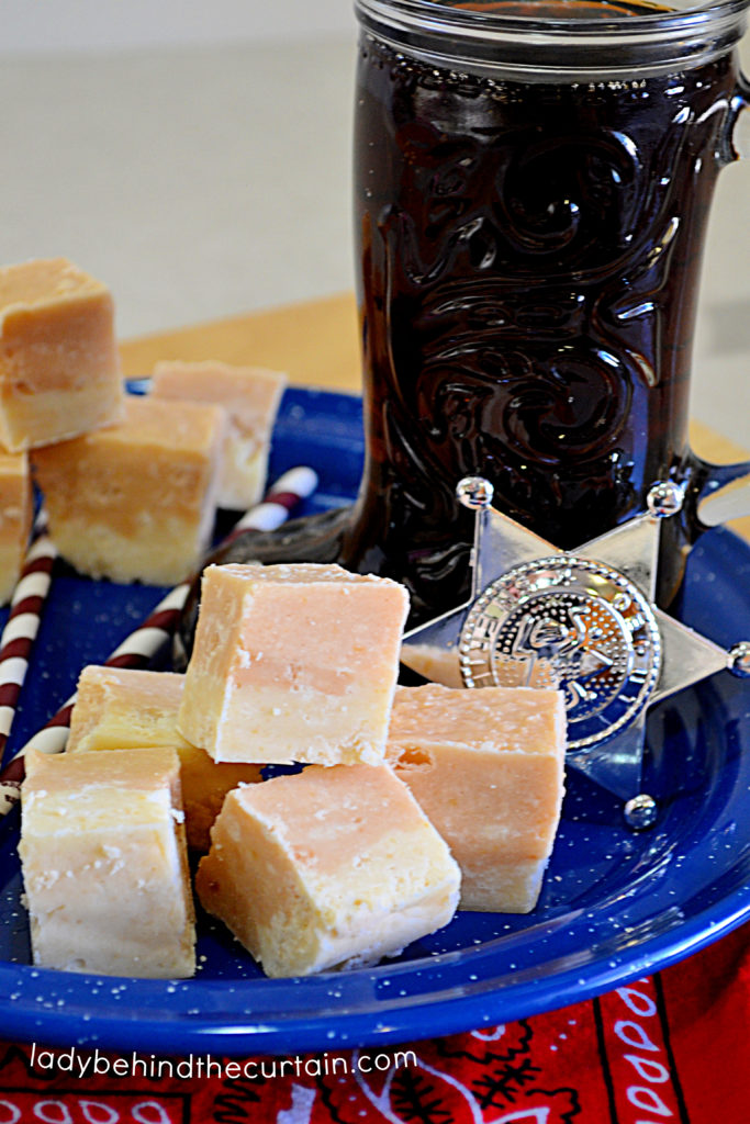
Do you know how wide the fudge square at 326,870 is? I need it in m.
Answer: 0.03 m
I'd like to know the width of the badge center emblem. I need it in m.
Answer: 0.04 m
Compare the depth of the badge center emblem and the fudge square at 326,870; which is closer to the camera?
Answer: the fudge square
